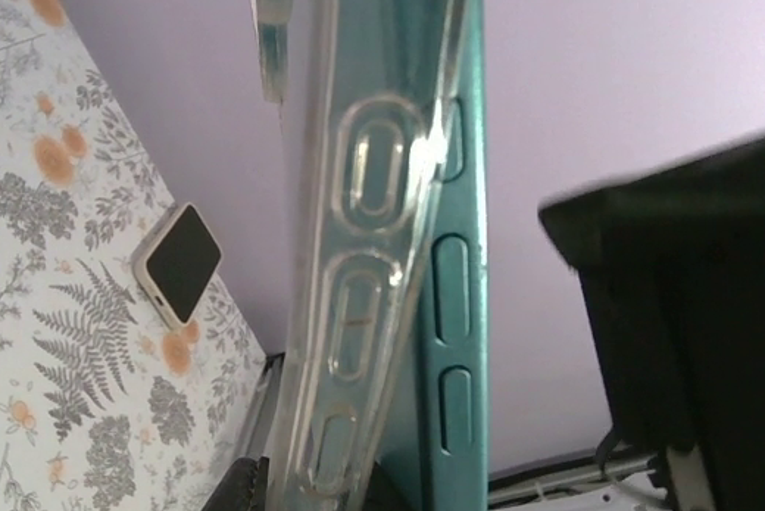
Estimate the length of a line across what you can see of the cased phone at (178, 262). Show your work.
True size ≈ 8.0 cm
Edges: (154, 228), (202, 295)
Size in pixels = √((202 − 154)² + (295 − 228)²) = 82 px
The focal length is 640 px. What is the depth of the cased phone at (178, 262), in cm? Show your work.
Distance = focal length × true size ÷ size in pixels = 640 × 8.0 ÷ 82 = 62.4 cm
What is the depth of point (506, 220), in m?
0.694
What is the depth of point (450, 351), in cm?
6.3
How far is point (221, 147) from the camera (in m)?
0.703
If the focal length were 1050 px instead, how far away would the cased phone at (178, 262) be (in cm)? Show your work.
Distance = focal length × true size ÷ size in pixels = 1050 × 8.0 ÷ 82 = 102.4 cm
